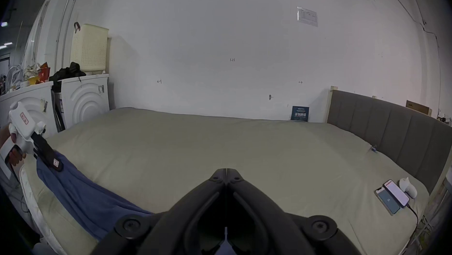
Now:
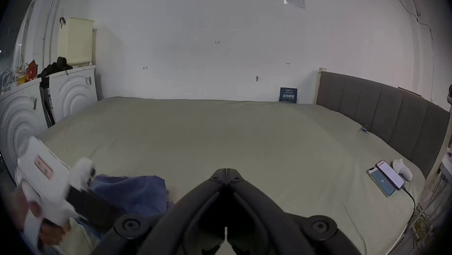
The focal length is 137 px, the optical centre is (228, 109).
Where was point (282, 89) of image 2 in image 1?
[294, 107]
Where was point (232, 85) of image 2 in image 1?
[245, 102]
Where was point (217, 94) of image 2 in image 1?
[230, 111]
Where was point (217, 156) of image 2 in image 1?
hidden
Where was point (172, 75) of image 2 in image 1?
[185, 90]
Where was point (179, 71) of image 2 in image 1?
[193, 87]
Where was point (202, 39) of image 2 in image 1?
[217, 55]
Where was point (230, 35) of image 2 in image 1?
[244, 53]
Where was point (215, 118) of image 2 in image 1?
[229, 137]
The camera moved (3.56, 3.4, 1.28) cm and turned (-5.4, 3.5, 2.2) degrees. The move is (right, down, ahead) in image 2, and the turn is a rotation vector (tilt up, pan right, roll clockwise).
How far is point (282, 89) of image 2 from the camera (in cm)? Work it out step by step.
Same point in image 1: (294, 107)
Lens distortion: too large to triangulate
Estimated depth ~ 114.5 cm
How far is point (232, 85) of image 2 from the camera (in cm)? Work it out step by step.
Same point in image 1: (245, 102)
Lens distortion: small
Without the rotation = (245, 102) rotated by (5.4, -3.5, -2.2) degrees = (236, 89)
Shift in x = 236 - 232 = 4 px, too small to triangulate
Estimated depth ~ 111.5 cm
